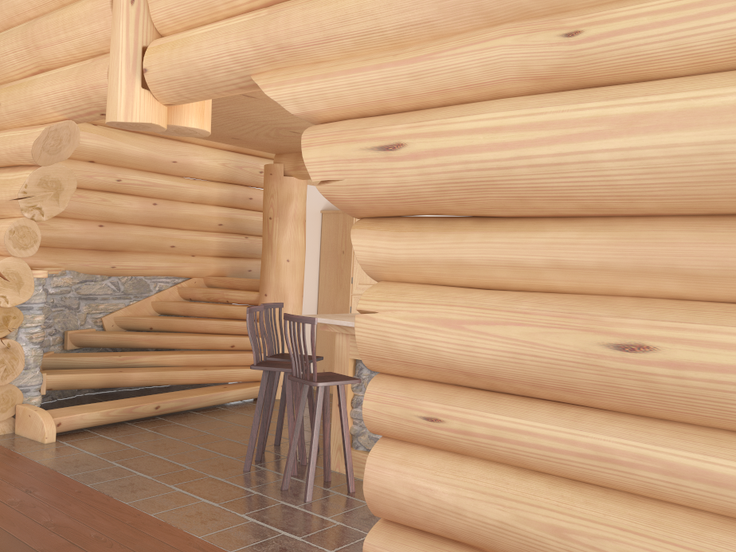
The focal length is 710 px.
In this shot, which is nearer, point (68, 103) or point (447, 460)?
point (447, 460)

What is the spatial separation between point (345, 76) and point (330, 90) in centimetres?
12

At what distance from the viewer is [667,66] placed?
2625 mm

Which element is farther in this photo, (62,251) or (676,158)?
(62,251)

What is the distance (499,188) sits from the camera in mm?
2961

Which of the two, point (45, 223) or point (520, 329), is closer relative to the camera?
point (520, 329)

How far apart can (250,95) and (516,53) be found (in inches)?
128

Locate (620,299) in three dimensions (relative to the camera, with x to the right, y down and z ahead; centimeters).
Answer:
(99, 9, 275)

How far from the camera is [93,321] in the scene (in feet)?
27.7

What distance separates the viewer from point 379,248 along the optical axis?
3.48 m

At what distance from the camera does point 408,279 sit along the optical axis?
3.46m

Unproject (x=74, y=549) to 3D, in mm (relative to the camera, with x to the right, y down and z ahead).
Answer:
(-1679, 1563, 4047)

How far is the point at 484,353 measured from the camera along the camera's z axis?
296 centimetres

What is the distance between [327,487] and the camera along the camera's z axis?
5.37 meters

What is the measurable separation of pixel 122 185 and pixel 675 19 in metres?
7.23

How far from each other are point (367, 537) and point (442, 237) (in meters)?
1.49

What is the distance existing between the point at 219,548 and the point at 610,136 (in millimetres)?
3163

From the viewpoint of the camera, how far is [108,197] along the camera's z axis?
27.7ft

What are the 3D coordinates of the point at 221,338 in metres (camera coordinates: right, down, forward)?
(-1.78, 0.75, 8.58)

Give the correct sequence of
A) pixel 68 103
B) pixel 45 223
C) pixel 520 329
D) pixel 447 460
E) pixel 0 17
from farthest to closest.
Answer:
pixel 45 223
pixel 0 17
pixel 68 103
pixel 447 460
pixel 520 329

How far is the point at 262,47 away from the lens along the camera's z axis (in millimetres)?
3985

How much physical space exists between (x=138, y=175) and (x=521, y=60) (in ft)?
21.9

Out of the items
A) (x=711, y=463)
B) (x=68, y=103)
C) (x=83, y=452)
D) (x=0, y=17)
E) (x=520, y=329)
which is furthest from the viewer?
(x=0, y=17)
